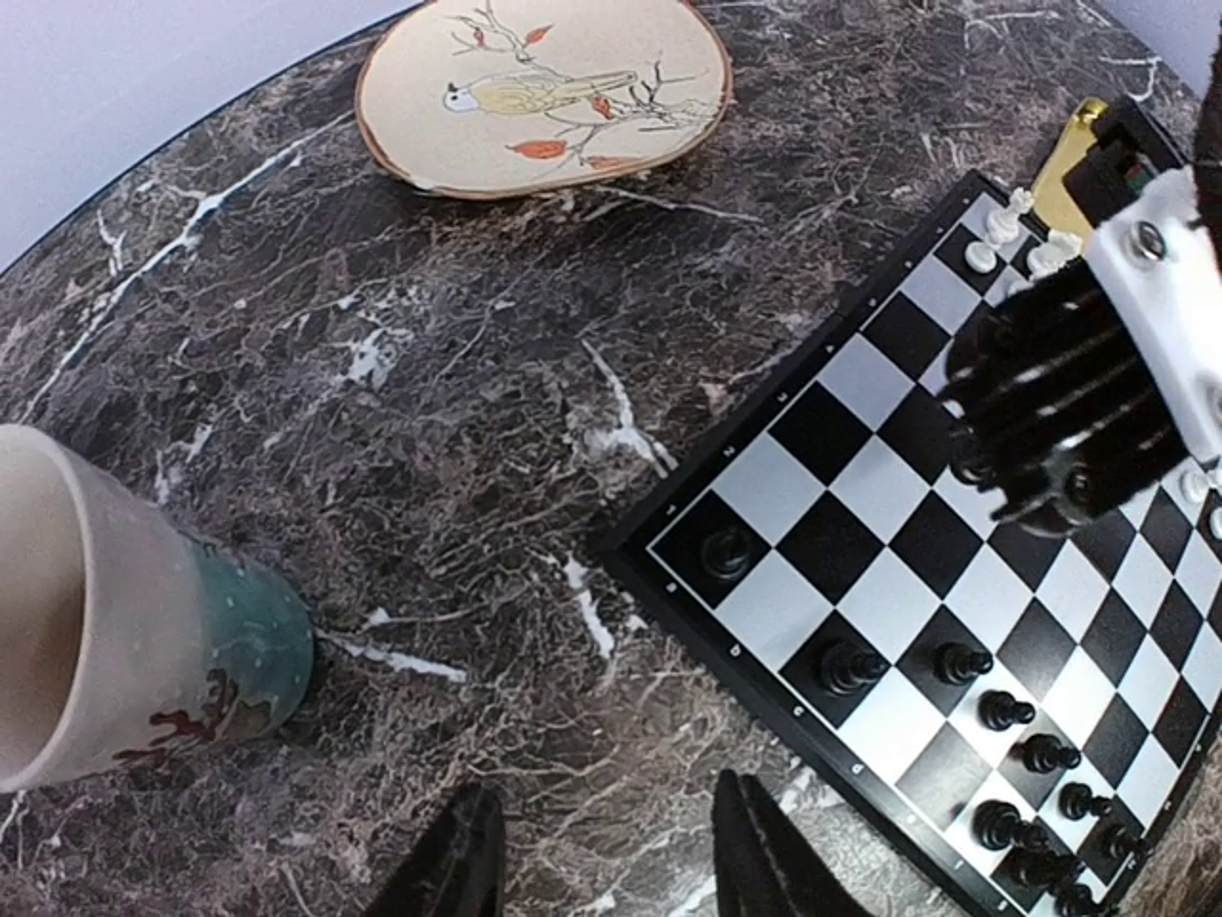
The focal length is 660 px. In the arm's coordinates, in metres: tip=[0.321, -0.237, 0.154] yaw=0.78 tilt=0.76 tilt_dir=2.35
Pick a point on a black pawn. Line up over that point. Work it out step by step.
Black pawn: at (1003, 707)
Spot straight below the gripper: (608, 739)
Error right in the picture ≈ 0.146 m
Error up in the picture ≈ -0.001 m
Picture right, in the arm's axes = (cos(yaw), sin(yaw)) = (cos(0.78), sin(0.78)) = (0.711, 0.703)
Picture up, in the arm's axes = (-sin(yaw), cos(yaw)) = (-0.703, 0.711)
Move = error right * picture right + error up * picture up = 0.146 * (0.711, 0.703) + (-0.001) * (-0.703, 0.711) = (0.105, 0.102) m
New position = tip + move = (0.321, -0.237) + (0.105, 0.102) = (0.426, -0.135) m
Distance to move = sqrt(0.105^2 + 0.102^2) = 0.146 m
Lined up already (within 0.02 m)? 0.146 >= 0.02, so no
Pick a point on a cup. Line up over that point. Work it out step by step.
Cup: at (149, 644)
Spot straight below the gripper: (608, 739)
Error right in the picture ≈ -0.108 m
Error up in the picture ≈ 0.023 m
Picture right, in the arm's axes = (cos(yaw), sin(yaw)) = (cos(0.78), sin(0.78)) = (0.711, 0.703)
Picture up, in the arm's axes = (-sin(yaw), cos(yaw)) = (-0.703, 0.711)
Move = error right * picture right + error up * picture up = -0.108 * (0.711, 0.703) + 0.023 * (-0.703, 0.711) = (-0.093, -0.060) m
New position = tip + move = (0.321, -0.237) + (-0.093, -0.060) = (0.228, -0.297) m
Distance to move = sqrt((-0.093)^2 + (-0.060)^2) = 0.111 m
Lined up already (within 0.02 m)? 0.111 >= 0.02, so no
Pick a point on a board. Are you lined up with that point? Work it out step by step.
Board: at (881, 554)
Spot straight below the gripper: (608, 739)
Error right in the picture ≈ 0.102 m
Error up in the picture ≈ 0.062 m
Picture right, in the arm's axes = (cos(yaw), sin(yaw)) = (cos(0.78), sin(0.78)) = (0.711, 0.703)
Picture up, in the arm's axes = (-sin(yaw), cos(yaw)) = (-0.703, 0.711)
Move = error right * picture right + error up * picture up = 0.102 * (0.711, 0.703) + 0.062 * (-0.703, 0.711) = (0.029, 0.116) m
New position = tip + move = (0.321, -0.237) + (0.029, 0.116) = (0.350, -0.121) m
Distance to move = sqrt(0.029^2 + 0.116^2) = 0.120 m
Lined up (within 0.02 m)? 0.120 >= 0.02, so no
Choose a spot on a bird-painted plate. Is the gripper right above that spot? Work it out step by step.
Bird-painted plate: at (485, 96)
Spot straight below the gripper: (608, 739)
Error right in the picture ≈ -0.058 m
Error up in the picture ≈ 0.309 m
Picture right, in the arm's axes = (cos(yaw), sin(yaw)) = (cos(0.78), sin(0.78)) = (0.711, 0.703)
Picture up, in the arm's axes = (-sin(yaw), cos(yaw)) = (-0.703, 0.711)
Move = error right * picture right + error up * picture up = -0.058 * (0.711, 0.703) + 0.309 * (-0.703, 0.711) = (-0.258, 0.179) m
New position = tip + move = (0.321, -0.237) + (-0.258, 0.179) = (0.063, -0.058) m
Distance to move = sqrt((-0.258)^2 + 0.179^2) = 0.314 m
Lined up (within 0.02 m)? 0.314 >= 0.02, so no
